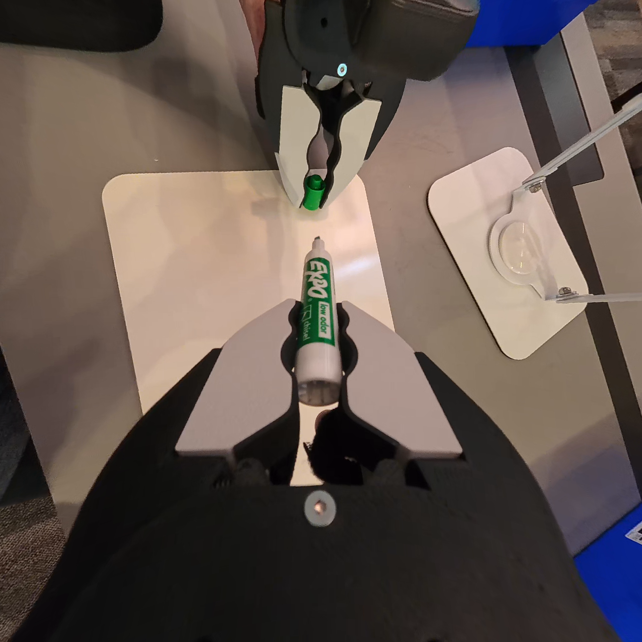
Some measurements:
Need the camera-distance difference: the spot at (612, 78) minus the spot at (400, 85). Answer in inches. No need to be exact. -> 58 in.
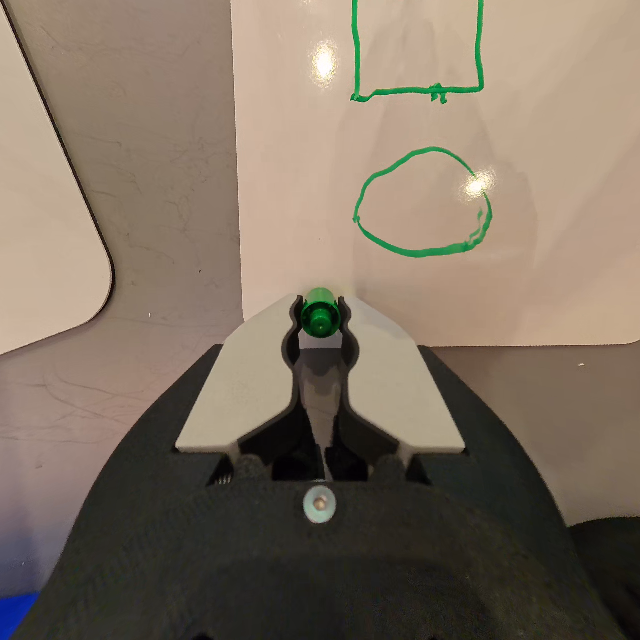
Need the camera-distance difference: the spot at (590, 103) minus the spot at (226, 501). Answer in inches. No need to be exact. -> 4 in.
